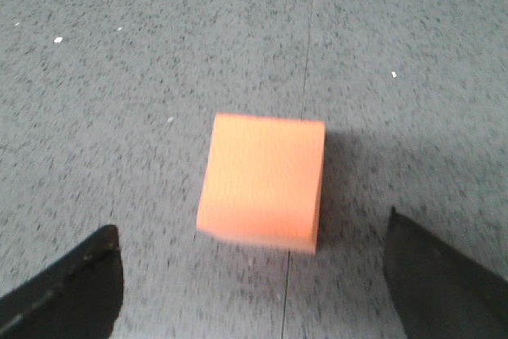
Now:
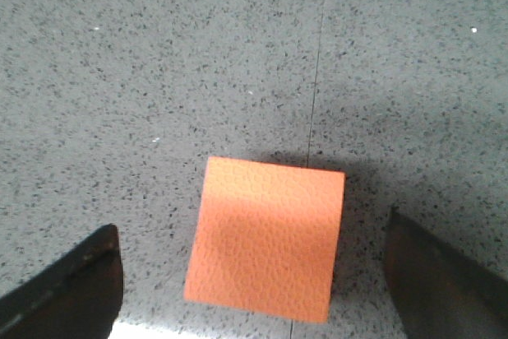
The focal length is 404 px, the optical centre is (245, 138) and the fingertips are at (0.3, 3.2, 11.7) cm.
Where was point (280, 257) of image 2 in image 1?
[274, 189]
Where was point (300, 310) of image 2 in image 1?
[290, 231]
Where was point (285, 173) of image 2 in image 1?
[277, 125]
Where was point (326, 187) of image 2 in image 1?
[310, 134]
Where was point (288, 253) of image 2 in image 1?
[279, 185]
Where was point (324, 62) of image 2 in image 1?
[313, 51]
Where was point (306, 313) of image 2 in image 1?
[294, 233]
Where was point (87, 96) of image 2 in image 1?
[112, 84]
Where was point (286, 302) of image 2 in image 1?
[278, 226]
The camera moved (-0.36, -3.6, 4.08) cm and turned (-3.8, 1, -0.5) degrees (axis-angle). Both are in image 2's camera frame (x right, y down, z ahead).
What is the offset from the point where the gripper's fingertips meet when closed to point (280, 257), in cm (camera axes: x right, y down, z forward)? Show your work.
Match in image 1: (274, 189)
Lens distortion: small
Corrected for the turn = (274, 189) rotated by (3.8, -1, 0.5) degrees = (266, 162)
Parallax in y = 162 - 257 = -95 px
Pixels from centre = 162 - 138 = 24 px
Depth = (focal length * move down - pixels from centre * move ahead) / parallax = (404 * (-3.6) - 24 * 4.08) / (-95) = (-1454.4 - 97.92) / (-95) = -1552.32 / (-95) = 16.3 cm
Right of the camera = (x - centre x) * depth / focal length = (280 - 245) * 16.3 / 404 = 1.4 cm
Down from the camera = (y - centre y) * depth / focal length = (257 - 138) * 16.3 / 404 = 4.8 cm
From the fingertips = (right, down, depth) - fingertips = (1.4, 4.8, 16.3) - (0.3, 3.2, 11.7) = (1.1, 1.6, 4.6) cm
Between the fingers? no
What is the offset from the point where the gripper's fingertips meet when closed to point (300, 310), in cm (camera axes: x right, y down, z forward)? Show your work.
Match in image 1: (290, 231)
Lens distortion: small
Corrected for the turn = (290, 231) rotated by (3.8, -1, 0.5) degrees = (282, 203)
Parallax in y = 203 - 310 = -107 px
Pixels from centre = 203 - 138 = 65 px
Depth = (focal length * move down - pixels from centre * move ahead) / parallax = (404 * (-3.6) - 65 * 4.08) / (-107) = (-1454.4 - 265.2) / (-107) = -1719.6 / (-107) = 16.1 cm
Right of the camera = (x - centre x) * depth / focal length = (300 - 245) * 16.1 / 404 = 2.2 cm
Down from the camera = (y - centre y) * depth / focal length = (310 - 138) * 16.1 / 404 = 6.9 cm
From the fingertips = (right, down, depth) - fingertips = (2.2, 6.9, 16.1) - (0.3, 3.2, 11.7) = (1.9, 3.7, 4.4) cm
Between the fingers? no
